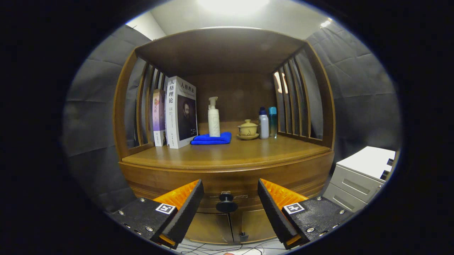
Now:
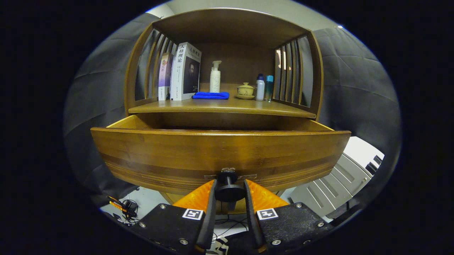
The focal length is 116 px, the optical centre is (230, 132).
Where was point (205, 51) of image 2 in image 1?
[199, 84]
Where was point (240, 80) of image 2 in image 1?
[241, 117]
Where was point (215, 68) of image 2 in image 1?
[212, 106]
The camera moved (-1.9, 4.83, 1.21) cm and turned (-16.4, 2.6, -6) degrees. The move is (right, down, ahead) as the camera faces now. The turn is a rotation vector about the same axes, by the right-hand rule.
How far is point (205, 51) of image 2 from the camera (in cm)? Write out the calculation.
In image 1: (199, 84)
Lens distortion: too large to triangulate
Depth: about 49.2 cm
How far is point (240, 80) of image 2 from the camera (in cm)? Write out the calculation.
In image 1: (241, 117)
Lens distortion: too large to triangulate
Depth: about 59.6 cm
